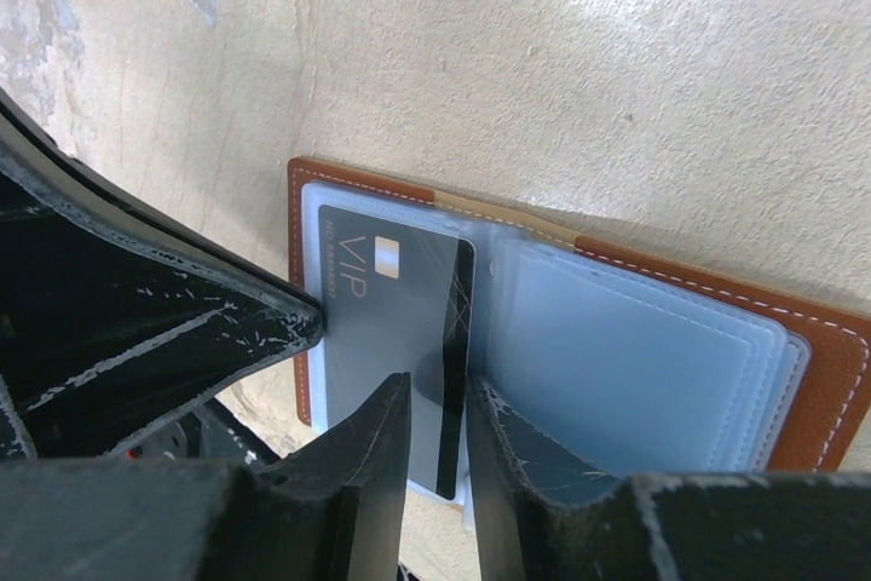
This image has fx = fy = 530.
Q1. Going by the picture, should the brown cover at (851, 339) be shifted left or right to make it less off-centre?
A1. left

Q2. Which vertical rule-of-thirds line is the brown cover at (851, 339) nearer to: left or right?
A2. right

